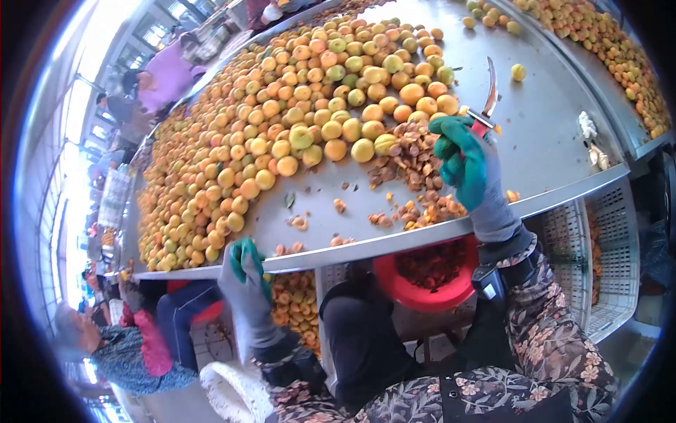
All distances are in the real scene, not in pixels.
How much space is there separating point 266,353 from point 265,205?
33.5 cm

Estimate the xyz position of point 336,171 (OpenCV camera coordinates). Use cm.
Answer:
(-3.4, -7.6, 44.3)

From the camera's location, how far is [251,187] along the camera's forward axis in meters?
0.467

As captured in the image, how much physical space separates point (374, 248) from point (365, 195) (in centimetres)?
11.7

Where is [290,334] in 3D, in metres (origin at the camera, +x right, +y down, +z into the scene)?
(-0.096, 0.192, 0.284)

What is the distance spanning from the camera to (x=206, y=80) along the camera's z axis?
887 millimetres

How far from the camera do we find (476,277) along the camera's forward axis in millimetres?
226

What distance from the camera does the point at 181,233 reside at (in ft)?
1.674

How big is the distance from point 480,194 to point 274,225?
15.87 inches

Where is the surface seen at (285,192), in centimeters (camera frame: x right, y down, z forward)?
(-14.9, -3.6, 47.0)

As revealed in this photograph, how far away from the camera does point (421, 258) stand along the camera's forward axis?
24.99 inches

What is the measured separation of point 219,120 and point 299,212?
0.432 metres

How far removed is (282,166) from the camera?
44.6cm

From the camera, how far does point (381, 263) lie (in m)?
0.530

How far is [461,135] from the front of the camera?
21.3 cm

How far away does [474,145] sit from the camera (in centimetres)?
20.5
